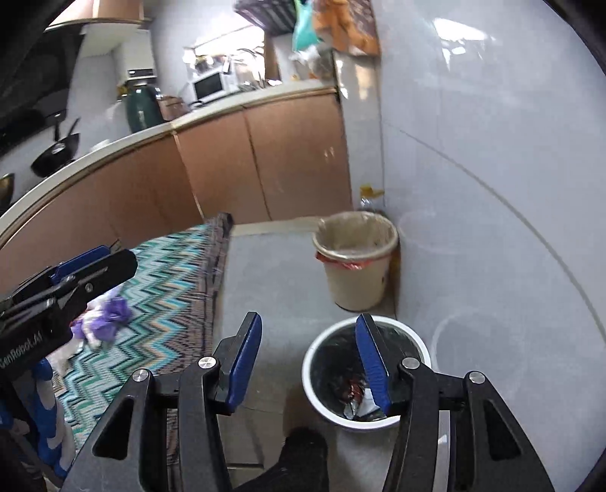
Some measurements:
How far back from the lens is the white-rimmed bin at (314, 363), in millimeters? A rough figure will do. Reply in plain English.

438 mm or so.

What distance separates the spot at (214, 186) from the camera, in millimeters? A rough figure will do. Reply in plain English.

Around 1206 mm.

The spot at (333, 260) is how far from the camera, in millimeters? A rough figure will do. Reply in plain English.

The camera is 679 mm from the spot at (333, 260).

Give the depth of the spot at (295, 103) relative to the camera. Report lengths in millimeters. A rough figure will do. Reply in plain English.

Estimated at 898 mm.

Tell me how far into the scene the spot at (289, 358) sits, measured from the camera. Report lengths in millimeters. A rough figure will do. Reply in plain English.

Close to 717 mm.

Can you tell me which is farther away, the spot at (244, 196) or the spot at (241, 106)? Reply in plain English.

The spot at (244, 196) is the more distant one.

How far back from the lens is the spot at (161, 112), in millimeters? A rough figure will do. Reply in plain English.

The spot at (161, 112) sits about 968 mm away.

